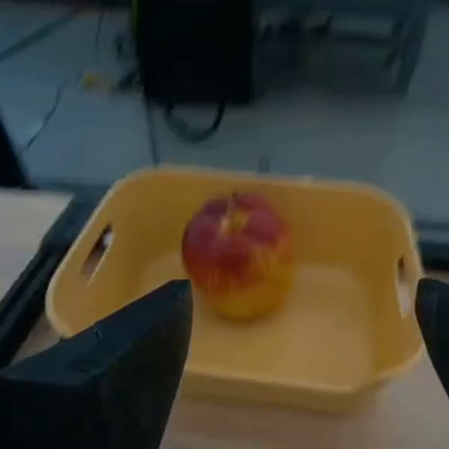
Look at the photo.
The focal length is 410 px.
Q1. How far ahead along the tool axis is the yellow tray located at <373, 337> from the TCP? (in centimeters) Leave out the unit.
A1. 14.6

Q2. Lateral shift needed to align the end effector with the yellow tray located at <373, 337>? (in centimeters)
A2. 6.0 right

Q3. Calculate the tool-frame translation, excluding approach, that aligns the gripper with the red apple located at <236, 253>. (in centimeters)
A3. 3.3 left, 4.2 down

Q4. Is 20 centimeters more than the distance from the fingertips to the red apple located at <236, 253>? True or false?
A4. True.

